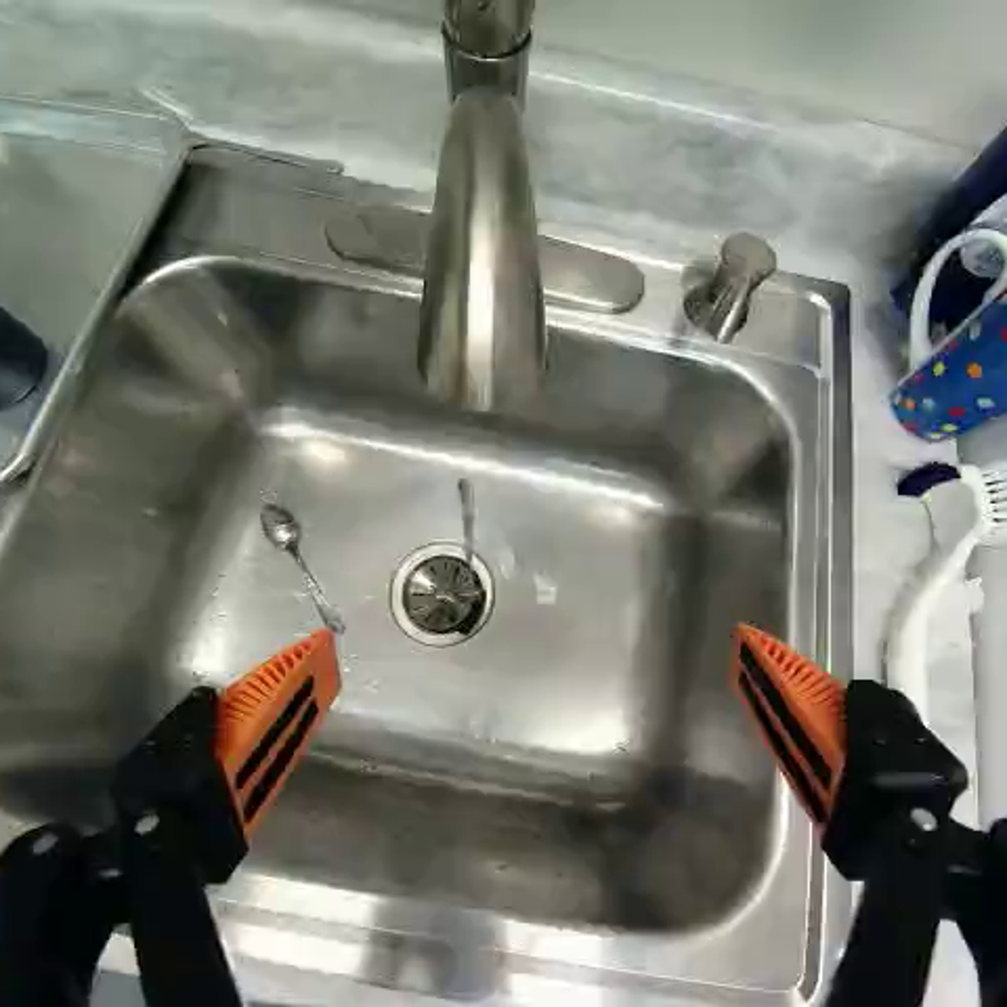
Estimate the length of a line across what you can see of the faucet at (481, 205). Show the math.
True size ≈ 3.7 cm
Endpoints: (433, 205), (533, 205)
Size in the image = 533 − 433 = 100 px
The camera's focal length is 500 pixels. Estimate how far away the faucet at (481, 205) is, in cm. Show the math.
Distance = focal length × true size ÷ size in the image = 500 × 3.7 ÷ 100 = 18.5 cm
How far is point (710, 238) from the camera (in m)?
0.437
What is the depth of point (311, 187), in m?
0.418
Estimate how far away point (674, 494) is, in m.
0.553
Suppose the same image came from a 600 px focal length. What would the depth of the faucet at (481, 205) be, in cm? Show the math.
Distance = focal length × true size ÷ size in the image = 600 × 3.7 ÷ 100 = 22.2 cm
